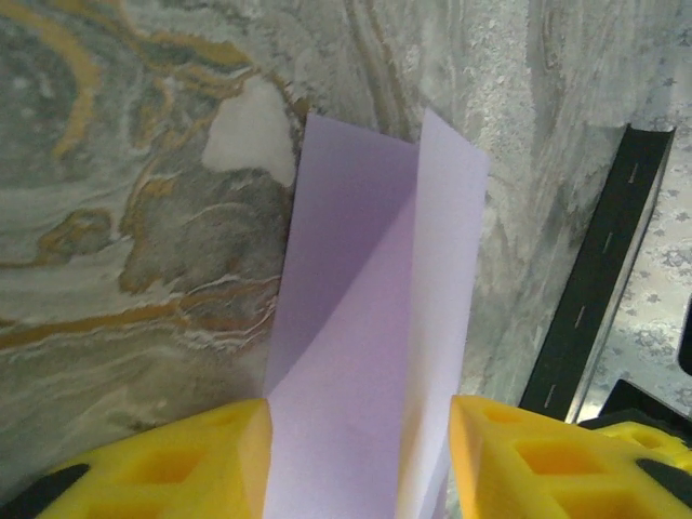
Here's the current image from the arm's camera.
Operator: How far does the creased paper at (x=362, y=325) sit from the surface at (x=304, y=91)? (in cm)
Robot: ~5.0 cm
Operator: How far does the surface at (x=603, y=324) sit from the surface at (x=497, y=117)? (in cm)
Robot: ~34.5 cm
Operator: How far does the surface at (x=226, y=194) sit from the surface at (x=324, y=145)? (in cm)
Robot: ~2.4 cm
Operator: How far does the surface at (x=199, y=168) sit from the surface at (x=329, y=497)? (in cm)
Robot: ~7.7 cm
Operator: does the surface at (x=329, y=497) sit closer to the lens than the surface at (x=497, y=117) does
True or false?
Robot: true
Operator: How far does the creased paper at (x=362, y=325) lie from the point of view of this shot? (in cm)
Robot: Looks like 9.2 cm.
